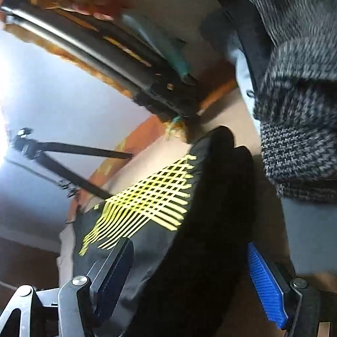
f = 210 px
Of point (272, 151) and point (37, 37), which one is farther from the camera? point (37, 37)
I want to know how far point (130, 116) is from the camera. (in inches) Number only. 14.1
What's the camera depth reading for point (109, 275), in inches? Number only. 3.2
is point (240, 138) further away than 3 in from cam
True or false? True
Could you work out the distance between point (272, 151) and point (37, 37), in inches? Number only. 11.7
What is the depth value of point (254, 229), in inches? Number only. 5.5
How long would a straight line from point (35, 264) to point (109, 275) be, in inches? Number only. 65.2
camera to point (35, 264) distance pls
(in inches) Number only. 47.9
